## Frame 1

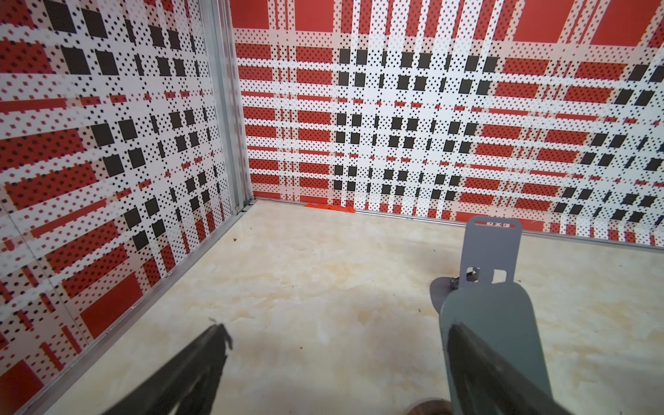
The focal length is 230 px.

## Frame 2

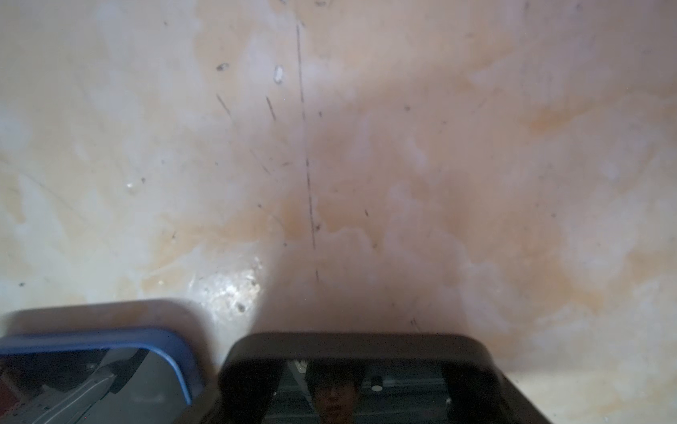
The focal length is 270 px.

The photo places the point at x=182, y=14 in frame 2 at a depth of 71mm.
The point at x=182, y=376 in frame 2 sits 91mm from the camera.
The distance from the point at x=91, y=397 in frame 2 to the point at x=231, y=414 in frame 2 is 55mm.
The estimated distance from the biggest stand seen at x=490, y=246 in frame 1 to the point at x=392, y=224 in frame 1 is 211mm.
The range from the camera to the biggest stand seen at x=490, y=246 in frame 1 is 252mm.
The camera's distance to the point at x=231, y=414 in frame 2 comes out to 81mm.
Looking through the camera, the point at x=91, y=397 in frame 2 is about 97mm away.
